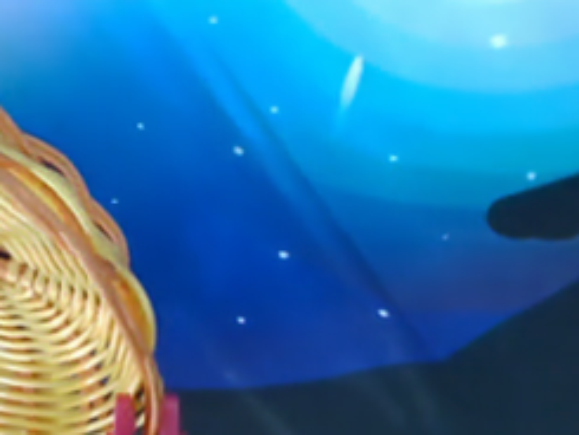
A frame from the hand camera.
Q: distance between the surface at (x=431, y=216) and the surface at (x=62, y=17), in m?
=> 0.10 m.
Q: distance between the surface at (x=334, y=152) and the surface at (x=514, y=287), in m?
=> 0.06 m.
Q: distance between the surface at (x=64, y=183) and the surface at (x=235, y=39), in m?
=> 0.05 m.
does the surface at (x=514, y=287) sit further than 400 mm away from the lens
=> No.
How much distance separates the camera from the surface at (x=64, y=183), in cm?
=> 25 cm.
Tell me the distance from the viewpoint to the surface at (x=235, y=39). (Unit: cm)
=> 25 cm.
